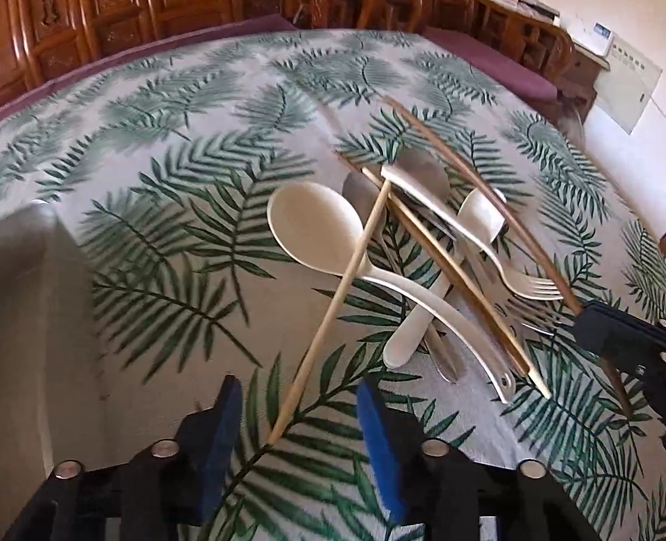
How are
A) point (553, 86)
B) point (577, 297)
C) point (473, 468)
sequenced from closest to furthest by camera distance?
point (473, 468), point (577, 297), point (553, 86)

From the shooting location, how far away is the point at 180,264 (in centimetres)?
18.3

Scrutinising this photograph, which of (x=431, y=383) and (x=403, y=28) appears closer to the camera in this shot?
(x=431, y=383)

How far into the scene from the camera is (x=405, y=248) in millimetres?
208

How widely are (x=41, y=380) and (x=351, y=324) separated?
0.146 meters

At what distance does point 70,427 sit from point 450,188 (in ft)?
0.864

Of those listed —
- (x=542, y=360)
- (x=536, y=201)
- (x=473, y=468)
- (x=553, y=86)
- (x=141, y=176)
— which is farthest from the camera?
(x=553, y=86)

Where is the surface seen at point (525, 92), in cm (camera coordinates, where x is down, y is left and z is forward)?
(-54.5, -59.0, 80.0)

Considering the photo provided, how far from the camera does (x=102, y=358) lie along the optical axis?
0.144 metres

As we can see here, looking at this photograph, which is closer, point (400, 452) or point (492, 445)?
point (400, 452)

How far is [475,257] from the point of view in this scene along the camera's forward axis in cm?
20.3

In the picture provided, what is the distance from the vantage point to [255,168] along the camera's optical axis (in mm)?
238

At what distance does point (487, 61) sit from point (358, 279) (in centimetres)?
102.2

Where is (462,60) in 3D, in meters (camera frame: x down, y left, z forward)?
(-0.378, -0.238, 0.490)

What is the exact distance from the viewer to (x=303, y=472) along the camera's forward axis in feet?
0.420

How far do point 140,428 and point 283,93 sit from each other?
0.323m

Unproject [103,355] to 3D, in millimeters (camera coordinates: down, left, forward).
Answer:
(43, 121, 145)

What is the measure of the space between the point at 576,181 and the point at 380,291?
30.0 centimetres

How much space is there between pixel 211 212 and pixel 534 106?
3.609 ft

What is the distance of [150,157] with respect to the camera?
241 millimetres

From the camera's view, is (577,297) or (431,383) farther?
(577,297)

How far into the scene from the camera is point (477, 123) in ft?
1.082

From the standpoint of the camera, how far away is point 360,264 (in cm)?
18.4
